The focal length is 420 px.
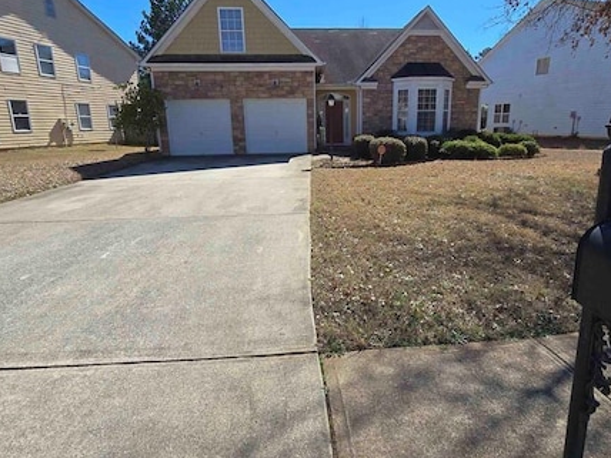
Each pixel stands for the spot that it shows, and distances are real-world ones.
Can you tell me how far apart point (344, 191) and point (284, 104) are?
875cm

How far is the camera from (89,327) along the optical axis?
146 inches

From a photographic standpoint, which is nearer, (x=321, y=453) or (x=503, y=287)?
(x=321, y=453)

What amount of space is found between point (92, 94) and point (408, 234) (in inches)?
1023

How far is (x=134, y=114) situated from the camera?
15790 millimetres

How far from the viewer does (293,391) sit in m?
2.74

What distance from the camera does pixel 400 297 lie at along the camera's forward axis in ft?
12.9

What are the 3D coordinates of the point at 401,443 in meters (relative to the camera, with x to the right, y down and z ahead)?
(0.52, 1.13, 2.26)

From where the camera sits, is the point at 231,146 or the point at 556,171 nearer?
the point at 556,171

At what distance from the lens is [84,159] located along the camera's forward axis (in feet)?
54.1

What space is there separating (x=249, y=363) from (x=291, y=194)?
615cm

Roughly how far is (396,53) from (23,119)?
61.7ft

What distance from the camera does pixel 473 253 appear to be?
197 inches

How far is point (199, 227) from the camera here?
6629 millimetres

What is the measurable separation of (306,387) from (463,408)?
971mm

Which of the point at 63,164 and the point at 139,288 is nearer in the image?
the point at 139,288

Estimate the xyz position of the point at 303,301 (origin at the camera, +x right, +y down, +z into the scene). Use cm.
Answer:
(-1, 68, 400)

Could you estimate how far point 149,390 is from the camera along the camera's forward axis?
2.86 meters

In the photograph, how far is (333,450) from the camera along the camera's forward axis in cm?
226

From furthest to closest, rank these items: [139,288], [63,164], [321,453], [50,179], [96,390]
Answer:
[63,164] > [50,179] > [139,288] > [96,390] > [321,453]

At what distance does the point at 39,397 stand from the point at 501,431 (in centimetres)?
282

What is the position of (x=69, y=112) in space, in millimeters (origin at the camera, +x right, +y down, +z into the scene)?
(-13270, -6668, 24203)

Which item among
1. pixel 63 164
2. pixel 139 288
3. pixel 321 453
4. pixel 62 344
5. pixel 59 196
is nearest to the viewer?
pixel 321 453
